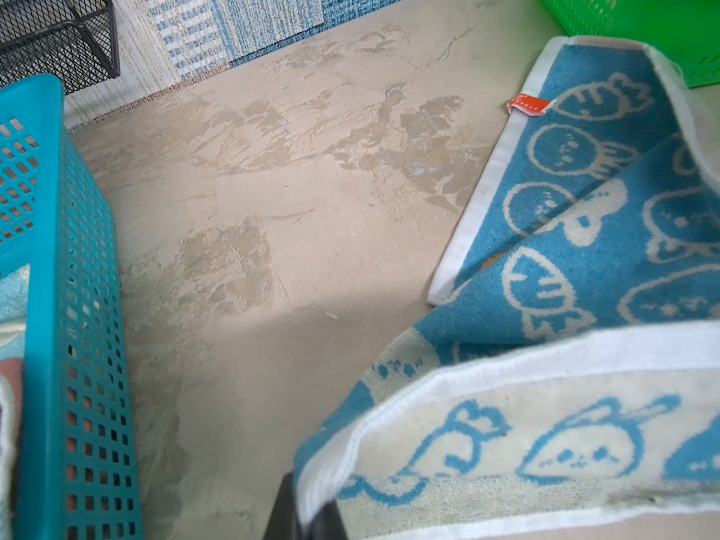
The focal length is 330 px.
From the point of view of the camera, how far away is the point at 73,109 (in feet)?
1.156

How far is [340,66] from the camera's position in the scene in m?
0.357

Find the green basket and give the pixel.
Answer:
(719, 30)

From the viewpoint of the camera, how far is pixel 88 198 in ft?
0.731

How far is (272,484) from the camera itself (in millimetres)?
181

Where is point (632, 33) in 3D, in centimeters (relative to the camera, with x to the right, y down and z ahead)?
(18.9, -15.6, 26.7)

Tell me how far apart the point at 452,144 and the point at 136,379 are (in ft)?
0.987

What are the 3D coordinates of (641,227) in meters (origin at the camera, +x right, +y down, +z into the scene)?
(0.163, -0.024, 0.225)

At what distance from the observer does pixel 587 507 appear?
17.4cm

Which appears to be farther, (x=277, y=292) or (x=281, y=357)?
(x=277, y=292)

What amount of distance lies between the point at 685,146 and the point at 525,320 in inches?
6.18

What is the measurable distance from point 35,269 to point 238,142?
223 mm

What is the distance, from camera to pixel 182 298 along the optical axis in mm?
236

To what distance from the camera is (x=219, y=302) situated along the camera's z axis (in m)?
0.233

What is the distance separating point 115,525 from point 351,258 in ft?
0.638

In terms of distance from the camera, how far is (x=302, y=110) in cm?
32.8

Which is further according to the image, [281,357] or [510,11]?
[510,11]

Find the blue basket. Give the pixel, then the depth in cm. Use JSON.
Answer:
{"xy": [83, 341], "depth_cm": 15.6}

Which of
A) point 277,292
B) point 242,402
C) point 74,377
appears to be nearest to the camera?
point 74,377
